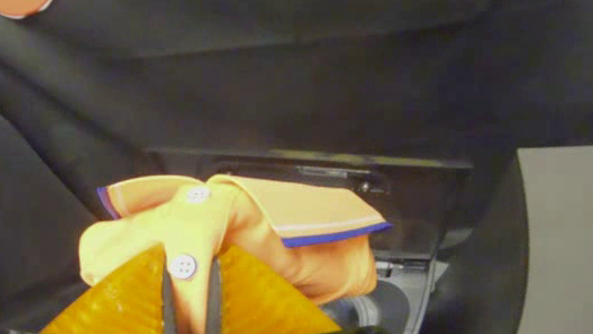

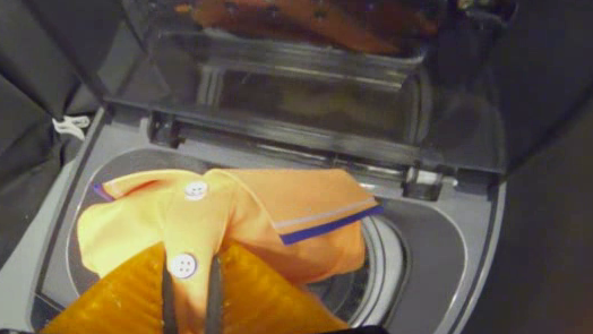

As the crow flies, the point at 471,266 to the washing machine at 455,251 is 2 cm.
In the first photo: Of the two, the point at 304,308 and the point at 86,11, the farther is the point at 86,11.
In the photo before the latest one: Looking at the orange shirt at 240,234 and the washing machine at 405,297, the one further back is the washing machine.
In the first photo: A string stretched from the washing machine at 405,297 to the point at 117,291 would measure 42 cm.
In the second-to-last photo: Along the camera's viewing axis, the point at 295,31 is 56 cm out.
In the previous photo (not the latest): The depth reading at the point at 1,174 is 84 cm.
